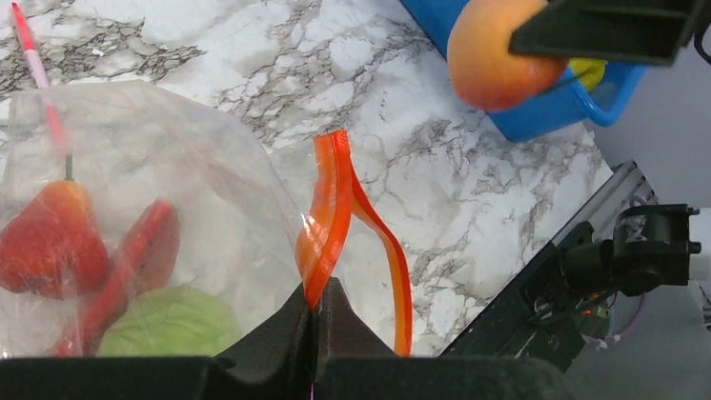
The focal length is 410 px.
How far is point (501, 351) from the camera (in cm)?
45.9
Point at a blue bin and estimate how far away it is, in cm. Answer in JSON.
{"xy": [568, 105], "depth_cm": 47.5}
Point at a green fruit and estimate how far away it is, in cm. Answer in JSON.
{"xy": [178, 321], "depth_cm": 29.2}
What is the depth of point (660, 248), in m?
0.420
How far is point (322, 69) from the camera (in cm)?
45.4
